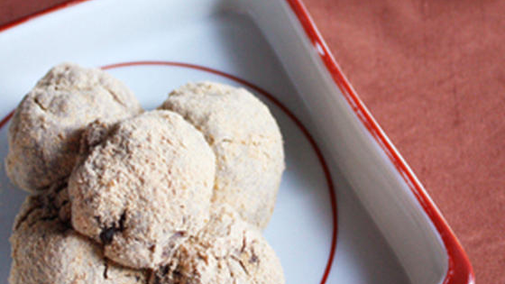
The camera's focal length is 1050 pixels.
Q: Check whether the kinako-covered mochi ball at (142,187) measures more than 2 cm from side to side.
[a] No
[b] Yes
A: [b]
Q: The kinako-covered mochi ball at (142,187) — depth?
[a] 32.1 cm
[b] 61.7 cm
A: [a]
